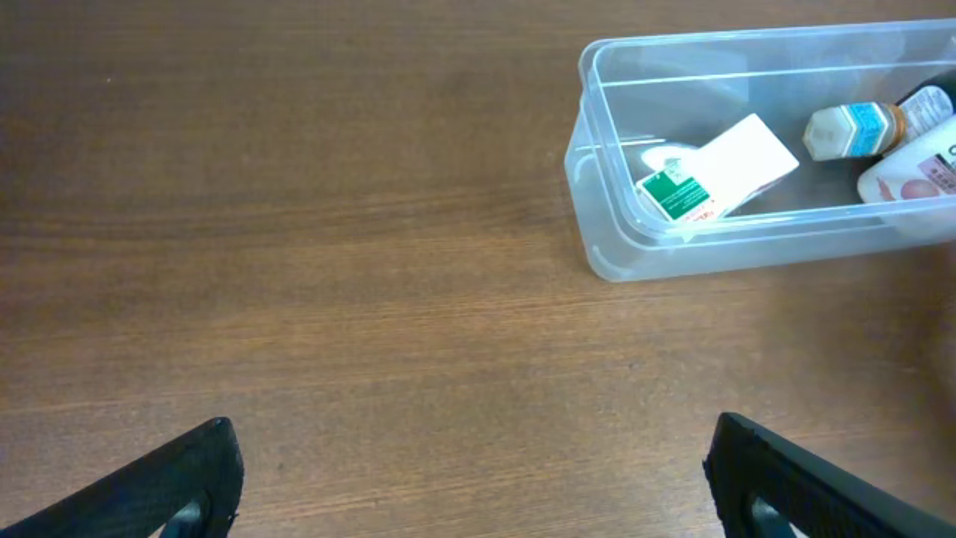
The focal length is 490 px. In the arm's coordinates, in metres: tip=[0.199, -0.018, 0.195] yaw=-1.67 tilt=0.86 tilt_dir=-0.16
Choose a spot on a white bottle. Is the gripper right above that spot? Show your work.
White bottle: pixel (914, 174)
Going straight down, the gripper lands at: (449, 464)
Offset right in the image ≈ 0.321 m
Offset up in the image ≈ 0.192 m
Image right, in the arm's axes = (cos(yaw), sin(yaw)) = (cos(-1.67), sin(-1.67)) = (-0.099, -0.995)
Image up, in the arm's axes = (-sin(yaw), cos(yaw)) = (0.995, -0.099)
Move = offset right × image right + offset up × image up = 0.321 × (-0.099, -0.995) + 0.192 × (0.995, -0.099) = (0.159, -0.338) m
Target = tip + move = (0.199, -0.018) + (0.159, -0.338) = (0.358, -0.356) m
Distance to move = √(0.159² + (-0.338)²) = 0.374 m
Lined up (within 0.02 m)? 0.374 ≥ 0.02, so no
